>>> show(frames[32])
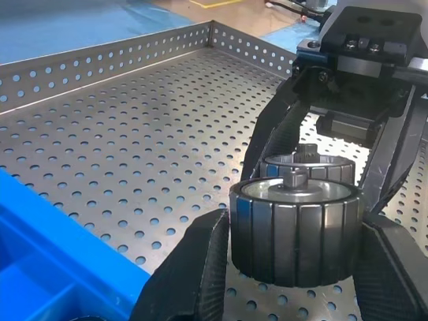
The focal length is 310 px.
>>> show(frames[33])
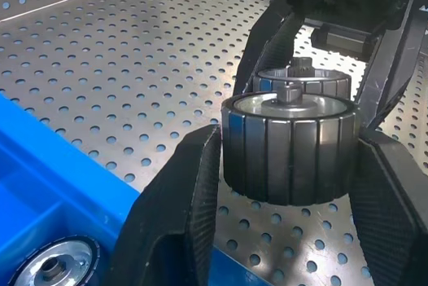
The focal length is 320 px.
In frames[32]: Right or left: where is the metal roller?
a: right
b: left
a
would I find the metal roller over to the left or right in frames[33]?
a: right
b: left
a
